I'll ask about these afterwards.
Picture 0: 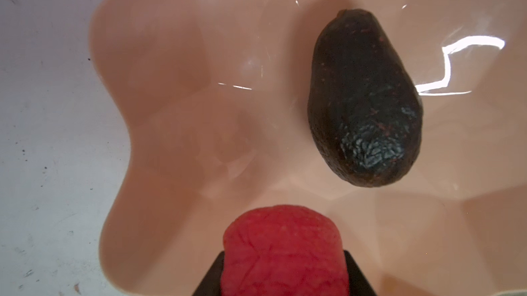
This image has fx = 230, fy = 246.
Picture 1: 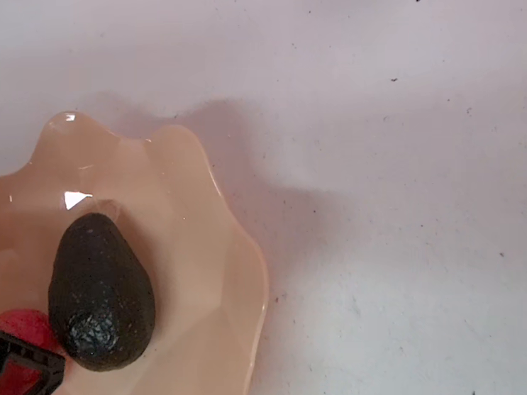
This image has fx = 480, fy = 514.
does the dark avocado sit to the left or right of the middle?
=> left
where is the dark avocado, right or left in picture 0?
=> right
